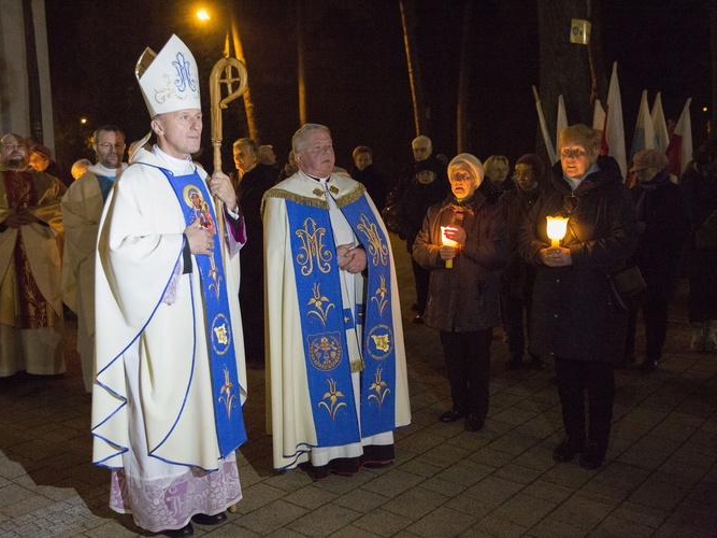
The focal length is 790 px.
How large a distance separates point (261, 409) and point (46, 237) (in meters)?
2.82

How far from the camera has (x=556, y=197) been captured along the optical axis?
5177mm

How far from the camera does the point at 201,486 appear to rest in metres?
4.27

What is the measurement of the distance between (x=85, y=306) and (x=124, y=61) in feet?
58.6

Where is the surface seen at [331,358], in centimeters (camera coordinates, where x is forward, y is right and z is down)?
(500, -17, 57)

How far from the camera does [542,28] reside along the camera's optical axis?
28.4 ft

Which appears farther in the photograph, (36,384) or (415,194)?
(415,194)

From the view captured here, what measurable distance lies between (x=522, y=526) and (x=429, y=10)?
23705 millimetres

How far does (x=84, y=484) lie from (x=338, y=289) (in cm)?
202

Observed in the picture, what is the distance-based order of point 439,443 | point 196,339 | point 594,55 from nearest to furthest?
point 196,339 < point 439,443 < point 594,55

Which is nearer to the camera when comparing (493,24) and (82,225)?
(82,225)

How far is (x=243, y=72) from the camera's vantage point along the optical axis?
14.0 ft

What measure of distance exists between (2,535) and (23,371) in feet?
11.5

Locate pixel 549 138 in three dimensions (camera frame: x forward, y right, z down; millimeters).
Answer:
(8337, 2013, -1375)

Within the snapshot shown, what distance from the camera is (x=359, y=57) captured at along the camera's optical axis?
1005 inches

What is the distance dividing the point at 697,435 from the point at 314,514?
117 inches

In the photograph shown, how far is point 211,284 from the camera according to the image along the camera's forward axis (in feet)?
14.0

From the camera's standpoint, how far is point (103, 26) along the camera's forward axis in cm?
2247

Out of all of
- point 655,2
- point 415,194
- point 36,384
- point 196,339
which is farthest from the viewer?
point 655,2

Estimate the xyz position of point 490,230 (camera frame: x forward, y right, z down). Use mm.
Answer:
(5676, 948, -274)

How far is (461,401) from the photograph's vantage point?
6021 mm

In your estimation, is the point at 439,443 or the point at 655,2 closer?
the point at 439,443

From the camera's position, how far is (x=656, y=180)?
724 cm
